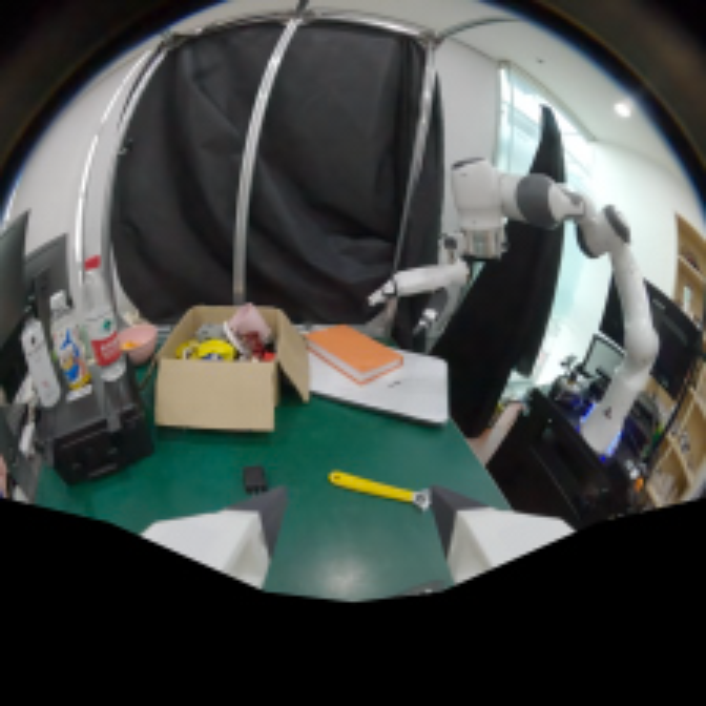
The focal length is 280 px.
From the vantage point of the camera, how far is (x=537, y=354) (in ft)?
3.662

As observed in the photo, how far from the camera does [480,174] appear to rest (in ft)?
1.137

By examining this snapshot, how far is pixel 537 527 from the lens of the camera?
0.070 m

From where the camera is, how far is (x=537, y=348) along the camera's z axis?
1.108 metres

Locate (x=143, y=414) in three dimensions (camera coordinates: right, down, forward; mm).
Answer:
(-345, 98, 347)

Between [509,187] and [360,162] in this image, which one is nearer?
[509,187]

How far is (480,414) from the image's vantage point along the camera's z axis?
135.5 cm

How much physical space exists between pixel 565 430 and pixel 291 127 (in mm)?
1204

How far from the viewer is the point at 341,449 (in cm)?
49.6

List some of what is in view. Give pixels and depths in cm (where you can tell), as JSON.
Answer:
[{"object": "small black box", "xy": [253, 477], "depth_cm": 38.4}, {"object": "orange book", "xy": [354, 354], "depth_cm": 71.2}, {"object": "green table", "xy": [364, 449], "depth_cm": 50.3}, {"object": "open cardboard box", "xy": [222, 379], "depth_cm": 45.6}, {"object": "larger black case", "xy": [102, 433]}]

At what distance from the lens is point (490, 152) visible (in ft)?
3.355

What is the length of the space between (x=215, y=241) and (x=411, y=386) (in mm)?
688

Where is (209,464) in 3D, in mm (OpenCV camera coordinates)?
(-249, 191, 405)

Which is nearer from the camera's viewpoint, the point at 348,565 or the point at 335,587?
the point at 335,587

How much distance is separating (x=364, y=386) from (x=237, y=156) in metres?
0.714

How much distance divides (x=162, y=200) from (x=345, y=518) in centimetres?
93.9

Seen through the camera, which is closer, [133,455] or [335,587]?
[335,587]

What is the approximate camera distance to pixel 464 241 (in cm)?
44.6
